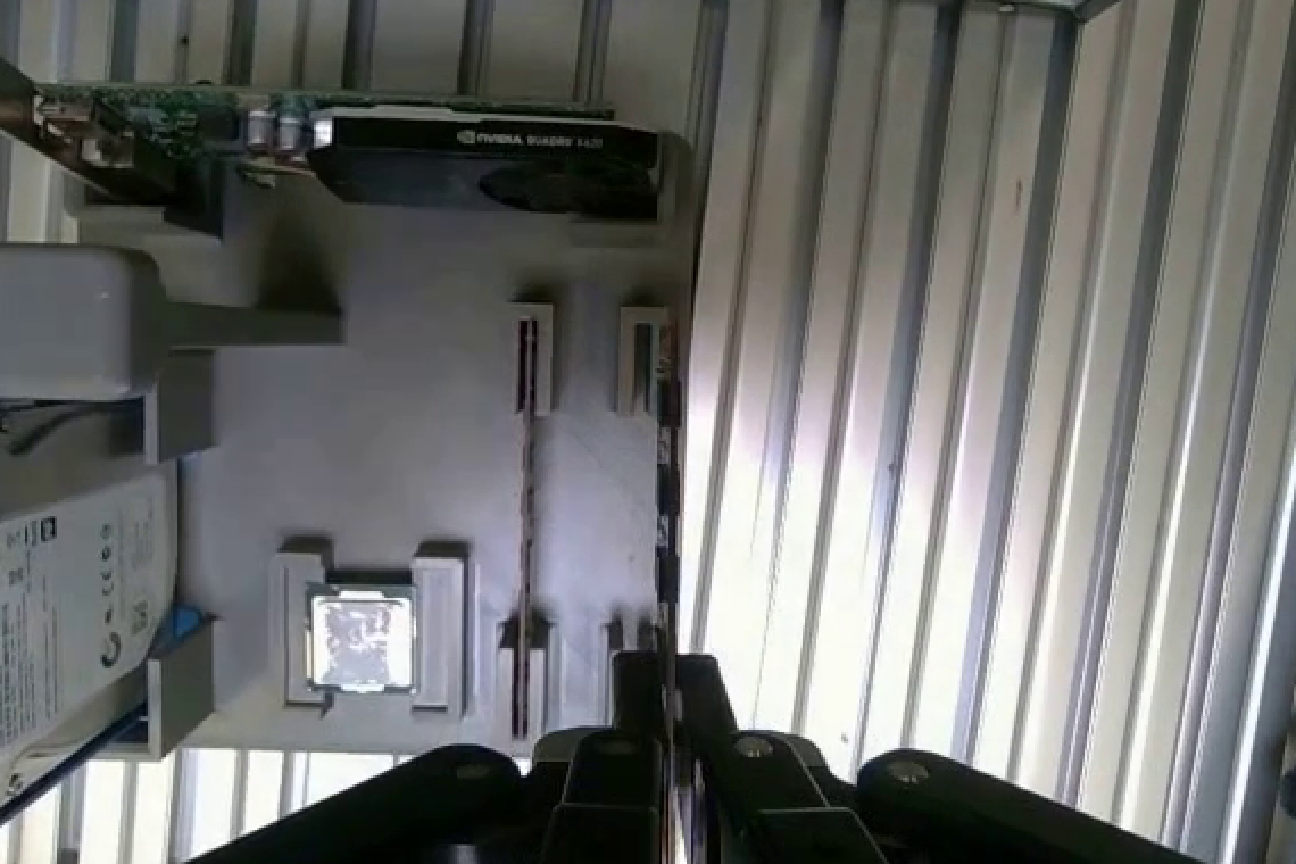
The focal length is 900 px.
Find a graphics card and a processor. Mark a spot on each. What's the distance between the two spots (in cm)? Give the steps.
Graphics card: at (467, 153), depth ≈ 22.3 cm
Processor: at (360, 646), depth ≈ 29.7 cm
Difference in the image plane ≈ 15.0 cm
Depth difference = 29.7 − 22.3 = 7.4 cm
Straight-line distance = √(difference in the image plane² + depth difference²) = √(15.0² + 7.4²) = 16.7 cm
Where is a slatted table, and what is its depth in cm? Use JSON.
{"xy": [1015, 417], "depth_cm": 31.0}
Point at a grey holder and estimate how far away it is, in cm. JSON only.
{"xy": [410, 324], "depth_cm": 29.9}
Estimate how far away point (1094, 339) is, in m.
0.308
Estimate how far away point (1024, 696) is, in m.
0.320
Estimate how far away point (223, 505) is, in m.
0.303
